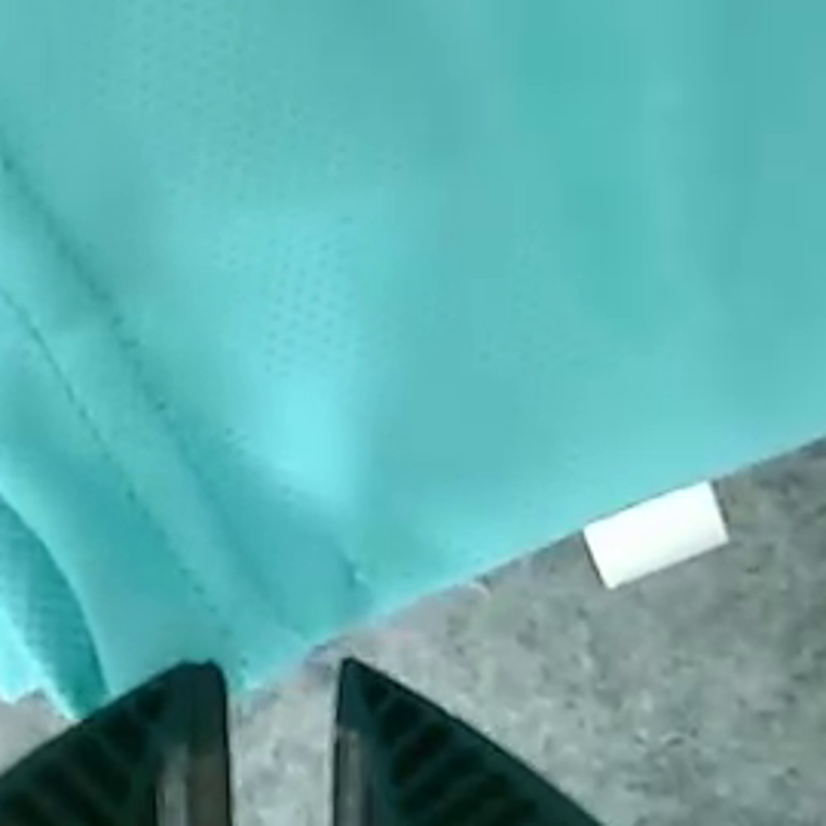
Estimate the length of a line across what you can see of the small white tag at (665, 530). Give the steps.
True size ≈ 1.4 cm
Opposite edges: (591, 560), (719, 510)
Size in the image = √((719 − 591)² + (560 − 510)²) = 137 px
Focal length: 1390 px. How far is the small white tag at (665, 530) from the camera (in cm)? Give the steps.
Depth = focal length × true size / size in the image = 1390 × 1.4 / 137 = 14.2 cm
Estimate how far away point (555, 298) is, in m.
0.14
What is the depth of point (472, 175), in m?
0.13
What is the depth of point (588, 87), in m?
0.13
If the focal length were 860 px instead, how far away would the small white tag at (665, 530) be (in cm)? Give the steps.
Depth = focal length × true size / size in the image = 860 × 1.4 / 137 = 8.8 cm
